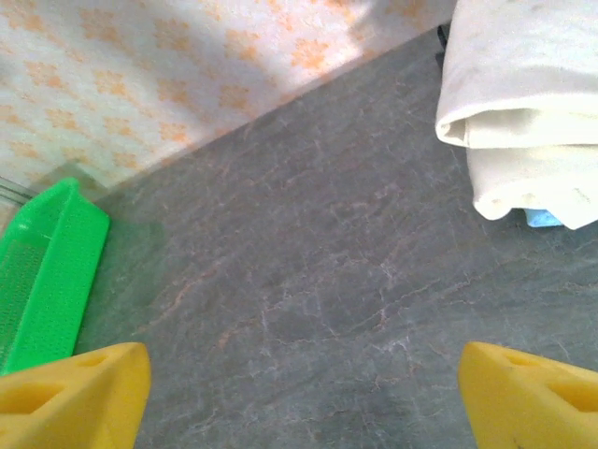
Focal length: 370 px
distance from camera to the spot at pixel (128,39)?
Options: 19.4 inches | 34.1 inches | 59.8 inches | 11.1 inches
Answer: 19.4 inches
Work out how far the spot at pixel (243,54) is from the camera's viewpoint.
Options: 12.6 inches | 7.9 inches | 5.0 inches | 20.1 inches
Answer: 20.1 inches
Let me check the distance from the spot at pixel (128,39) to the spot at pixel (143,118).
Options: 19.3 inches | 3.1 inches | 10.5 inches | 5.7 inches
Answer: 5.7 inches
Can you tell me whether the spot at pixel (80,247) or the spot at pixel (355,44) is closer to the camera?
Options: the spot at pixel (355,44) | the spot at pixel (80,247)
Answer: the spot at pixel (355,44)
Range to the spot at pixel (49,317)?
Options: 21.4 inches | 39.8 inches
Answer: 21.4 inches
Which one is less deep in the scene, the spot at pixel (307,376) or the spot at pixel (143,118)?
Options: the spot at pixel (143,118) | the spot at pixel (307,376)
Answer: the spot at pixel (307,376)
